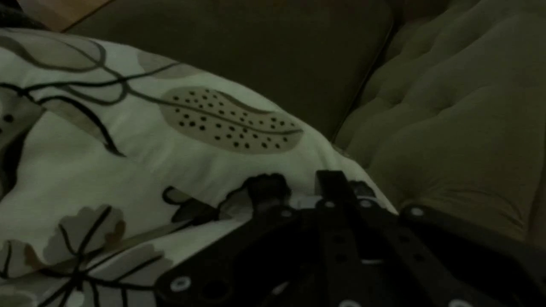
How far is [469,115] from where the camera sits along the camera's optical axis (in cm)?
35.4

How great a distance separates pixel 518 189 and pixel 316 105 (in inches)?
15.77

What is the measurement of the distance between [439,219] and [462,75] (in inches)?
15.49

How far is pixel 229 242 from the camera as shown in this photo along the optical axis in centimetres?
10.4

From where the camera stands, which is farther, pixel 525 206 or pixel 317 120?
pixel 317 120

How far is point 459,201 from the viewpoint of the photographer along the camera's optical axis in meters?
0.29

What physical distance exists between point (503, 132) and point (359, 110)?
33.8cm

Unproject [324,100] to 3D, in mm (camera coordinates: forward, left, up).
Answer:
(653, -104, 116)

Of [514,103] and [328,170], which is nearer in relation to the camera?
[328,170]

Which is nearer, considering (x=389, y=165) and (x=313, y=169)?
(x=313, y=169)

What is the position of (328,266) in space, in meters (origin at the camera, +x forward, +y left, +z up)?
(0.086, -0.015, -0.030)

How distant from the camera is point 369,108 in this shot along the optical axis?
24.51 inches

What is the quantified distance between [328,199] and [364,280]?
5.8cm

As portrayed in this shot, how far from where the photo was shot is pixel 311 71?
65.1 centimetres

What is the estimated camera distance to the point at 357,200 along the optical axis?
0.440 feet

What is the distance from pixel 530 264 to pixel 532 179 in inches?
10.86

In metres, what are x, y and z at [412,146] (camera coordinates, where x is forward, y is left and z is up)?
(0.397, -0.174, 0.012)

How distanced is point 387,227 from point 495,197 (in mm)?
245

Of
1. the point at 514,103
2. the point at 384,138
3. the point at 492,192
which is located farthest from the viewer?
the point at 384,138

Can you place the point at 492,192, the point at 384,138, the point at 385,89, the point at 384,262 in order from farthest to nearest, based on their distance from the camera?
the point at 385,89
the point at 384,138
the point at 492,192
the point at 384,262

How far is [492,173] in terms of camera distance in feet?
0.98

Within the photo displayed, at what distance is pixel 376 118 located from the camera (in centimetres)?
54.7

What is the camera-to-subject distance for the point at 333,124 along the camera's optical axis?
649 millimetres
